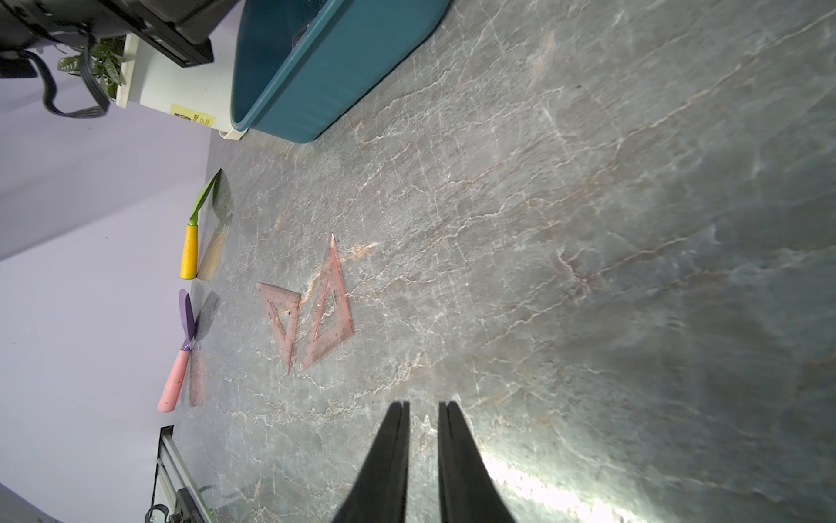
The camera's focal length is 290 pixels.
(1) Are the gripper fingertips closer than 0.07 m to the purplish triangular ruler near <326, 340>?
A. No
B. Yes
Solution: A. No
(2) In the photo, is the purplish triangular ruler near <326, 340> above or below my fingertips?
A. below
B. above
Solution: B. above
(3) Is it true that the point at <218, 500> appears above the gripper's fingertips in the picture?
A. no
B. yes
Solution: A. no
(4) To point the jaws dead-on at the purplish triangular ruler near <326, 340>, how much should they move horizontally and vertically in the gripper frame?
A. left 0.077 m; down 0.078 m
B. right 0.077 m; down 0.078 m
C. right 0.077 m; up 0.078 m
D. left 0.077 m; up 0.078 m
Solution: A. left 0.077 m; down 0.078 m
